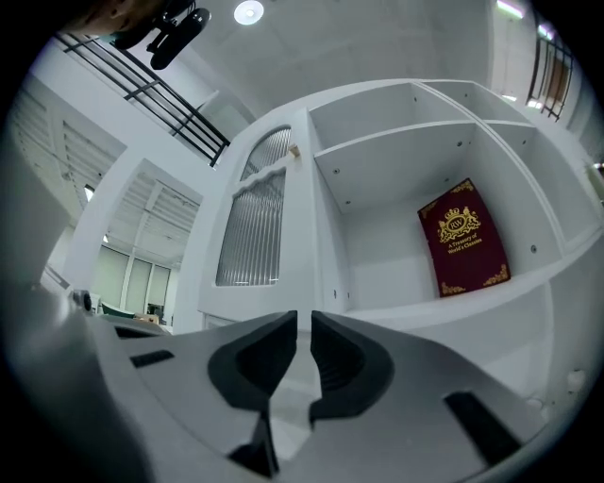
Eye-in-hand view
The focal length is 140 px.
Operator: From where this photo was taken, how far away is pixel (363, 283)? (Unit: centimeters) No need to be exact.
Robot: Roughly 37 cm from the viewpoint.
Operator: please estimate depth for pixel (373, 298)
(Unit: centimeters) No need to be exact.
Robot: 34 cm, roughly.
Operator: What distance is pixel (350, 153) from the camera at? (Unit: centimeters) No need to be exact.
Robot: About 27 cm from the camera.
